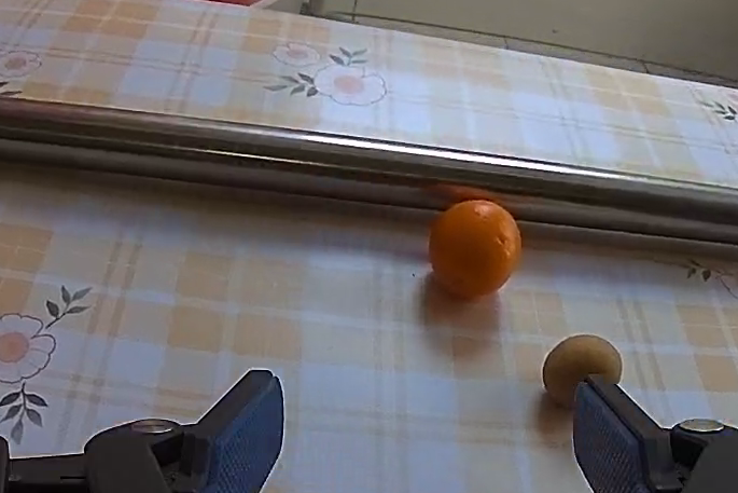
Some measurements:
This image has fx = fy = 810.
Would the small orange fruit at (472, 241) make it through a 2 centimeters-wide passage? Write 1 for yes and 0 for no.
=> 0
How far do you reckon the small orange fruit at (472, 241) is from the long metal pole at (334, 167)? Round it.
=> 7 centimeters.
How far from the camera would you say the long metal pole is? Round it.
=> 34 centimeters.
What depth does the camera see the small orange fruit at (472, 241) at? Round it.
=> 31 centimeters.
